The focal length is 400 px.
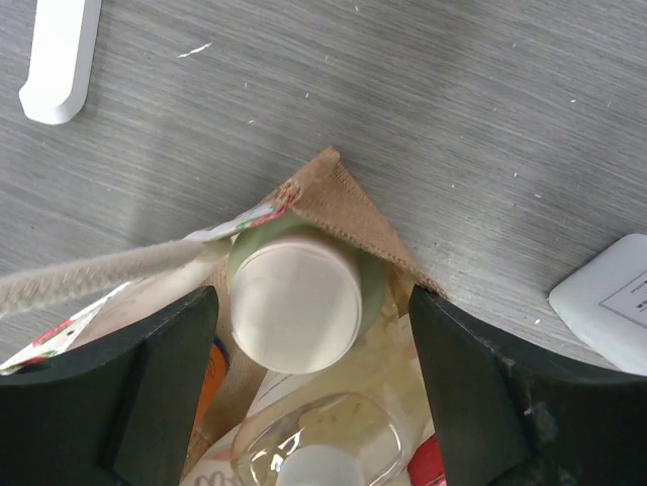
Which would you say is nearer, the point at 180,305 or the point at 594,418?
the point at 594,418

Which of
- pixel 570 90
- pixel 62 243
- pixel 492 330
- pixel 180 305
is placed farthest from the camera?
pixel 62 243

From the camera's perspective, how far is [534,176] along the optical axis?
26.8 cm

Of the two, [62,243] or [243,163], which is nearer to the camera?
[243,163]

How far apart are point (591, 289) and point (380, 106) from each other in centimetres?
17.9

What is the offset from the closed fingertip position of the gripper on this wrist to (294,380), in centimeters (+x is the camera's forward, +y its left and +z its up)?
(1.5, 0.7, -3.7)

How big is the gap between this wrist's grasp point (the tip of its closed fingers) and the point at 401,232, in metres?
0.150

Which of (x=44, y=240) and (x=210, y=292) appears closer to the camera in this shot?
(x=210, y=292)

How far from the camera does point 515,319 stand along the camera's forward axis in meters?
0.288

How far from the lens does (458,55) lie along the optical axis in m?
0.258

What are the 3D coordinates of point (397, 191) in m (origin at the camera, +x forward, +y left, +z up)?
(0.278, -0.056, 0.039)

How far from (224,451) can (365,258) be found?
200mm

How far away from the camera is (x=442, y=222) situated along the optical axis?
0.916ft

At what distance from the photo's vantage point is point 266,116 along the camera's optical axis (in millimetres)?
275

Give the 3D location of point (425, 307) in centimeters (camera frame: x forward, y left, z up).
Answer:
(12.9, -3.5, -1.9)

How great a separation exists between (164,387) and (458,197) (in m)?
0.232

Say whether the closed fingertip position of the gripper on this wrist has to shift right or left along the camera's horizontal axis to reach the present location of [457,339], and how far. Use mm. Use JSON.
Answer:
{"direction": "right", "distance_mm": 37}

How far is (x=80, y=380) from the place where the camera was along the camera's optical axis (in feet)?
0.220

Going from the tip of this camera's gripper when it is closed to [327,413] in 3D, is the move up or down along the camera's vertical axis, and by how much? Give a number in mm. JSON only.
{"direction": "down", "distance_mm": 45}

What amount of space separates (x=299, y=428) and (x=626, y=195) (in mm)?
266

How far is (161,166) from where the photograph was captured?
11.32 inches

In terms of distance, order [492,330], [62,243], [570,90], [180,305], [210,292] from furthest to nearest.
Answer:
[62,243], [570,90], [210,292], [180,305], [492,330]

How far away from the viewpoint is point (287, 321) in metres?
0.135

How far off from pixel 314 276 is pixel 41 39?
26.5cm

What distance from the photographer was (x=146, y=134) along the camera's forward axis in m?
0.284

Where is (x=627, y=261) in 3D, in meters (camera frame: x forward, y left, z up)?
(0.244, -0.192, -0.009)

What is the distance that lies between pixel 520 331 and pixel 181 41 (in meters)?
0.317
